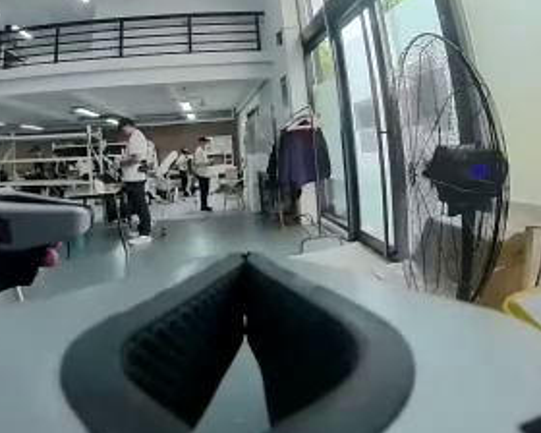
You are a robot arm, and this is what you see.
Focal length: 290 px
**Distance of the spot at (478,120) from camera < 3 m?**
yes

**Tell me the distance from the camera to the spot at (468,41). In meters, please.**
approx. 1.32 m

**What depth would a depth sensor at the camera report for the spot at (321,4)? In meters, please.**
approx. 2.93 m

**does the spot at (451,80) exceed 2.8 m in distance from the camera**
no

**Tell me how far into the scene the spot at (482,122) sits, measured from the camera. In meters, please.**
approx. 1.46 m

**I'd like the distance from the camera to the spot at (435,240). In meters, please.**
approx. 1.42 m

**Distance, the spot at (468,41) to the spot at (451,80)? In meters, please.**
approx. 0.27 m

**What's the distance to the spot at (495,283) from the camera position? In meters, please.**
approx. 1.14 m

